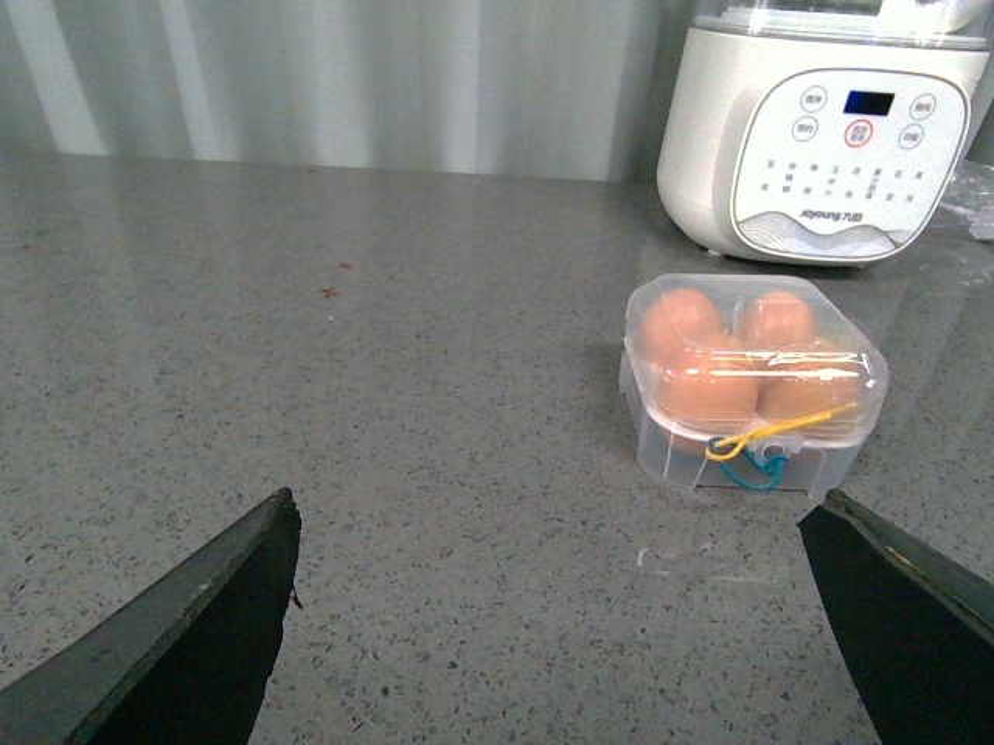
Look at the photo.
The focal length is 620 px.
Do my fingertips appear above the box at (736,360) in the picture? nope
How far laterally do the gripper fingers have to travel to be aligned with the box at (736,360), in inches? 3.6 in right
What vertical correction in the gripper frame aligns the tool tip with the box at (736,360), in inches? 2.1 in down
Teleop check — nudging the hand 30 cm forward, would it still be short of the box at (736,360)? nope
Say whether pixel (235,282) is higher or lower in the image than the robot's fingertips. higher
